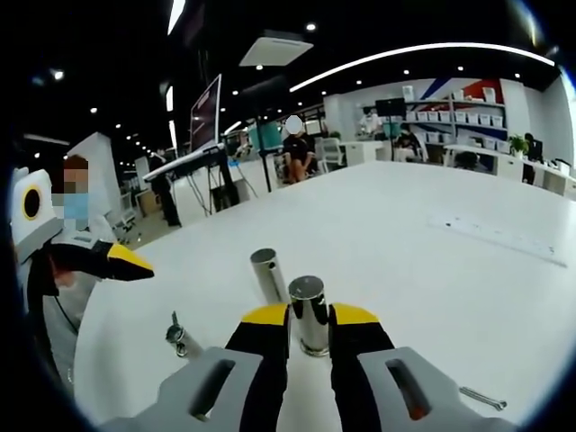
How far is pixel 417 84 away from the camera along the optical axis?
11.587 feet

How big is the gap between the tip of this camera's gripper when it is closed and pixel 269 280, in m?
0.033

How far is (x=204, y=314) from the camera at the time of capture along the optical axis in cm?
16.1

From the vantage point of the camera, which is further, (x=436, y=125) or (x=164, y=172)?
(x=436, y=125)

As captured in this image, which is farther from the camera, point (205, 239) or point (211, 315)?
point (205, 239)

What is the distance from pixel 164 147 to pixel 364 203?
17.372ft

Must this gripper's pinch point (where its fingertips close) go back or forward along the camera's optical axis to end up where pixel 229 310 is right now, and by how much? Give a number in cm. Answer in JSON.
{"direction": "forward", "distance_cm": 4.0}

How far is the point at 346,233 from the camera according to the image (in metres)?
0.275

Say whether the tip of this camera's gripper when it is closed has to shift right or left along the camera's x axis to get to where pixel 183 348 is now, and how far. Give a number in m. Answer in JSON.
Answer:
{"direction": "left", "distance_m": 0.066}

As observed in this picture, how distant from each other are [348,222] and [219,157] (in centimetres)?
51.9

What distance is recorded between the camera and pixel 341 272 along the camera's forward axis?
198 millimetres

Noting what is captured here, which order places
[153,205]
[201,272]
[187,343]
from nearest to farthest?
[187,343] < [201,272] < [153,205]

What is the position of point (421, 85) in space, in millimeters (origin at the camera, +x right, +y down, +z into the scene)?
(3364, -3710, 3460)

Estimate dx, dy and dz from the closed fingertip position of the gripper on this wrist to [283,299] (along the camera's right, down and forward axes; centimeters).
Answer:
(-1.7, 0.3, 2.1)

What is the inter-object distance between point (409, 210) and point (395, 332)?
0.253 m

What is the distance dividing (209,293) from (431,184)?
1.847 feet

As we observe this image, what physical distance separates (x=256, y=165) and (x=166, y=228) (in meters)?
2.156

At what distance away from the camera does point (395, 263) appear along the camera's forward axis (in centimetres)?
19.1

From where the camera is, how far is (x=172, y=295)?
0.622 feet

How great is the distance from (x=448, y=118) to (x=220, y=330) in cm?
562.5

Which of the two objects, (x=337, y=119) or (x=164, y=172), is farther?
(x=337, y=119)

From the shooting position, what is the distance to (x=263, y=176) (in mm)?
2029

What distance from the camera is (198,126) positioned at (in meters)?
0.599

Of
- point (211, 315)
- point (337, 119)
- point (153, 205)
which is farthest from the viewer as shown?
point (337, 119)

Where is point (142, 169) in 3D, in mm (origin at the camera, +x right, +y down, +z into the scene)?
(-3935, -1264, 3439)

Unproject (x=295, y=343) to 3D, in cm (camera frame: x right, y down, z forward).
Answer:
(-0.3, 9.6, 12.6)

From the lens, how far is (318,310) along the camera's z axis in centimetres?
10.1
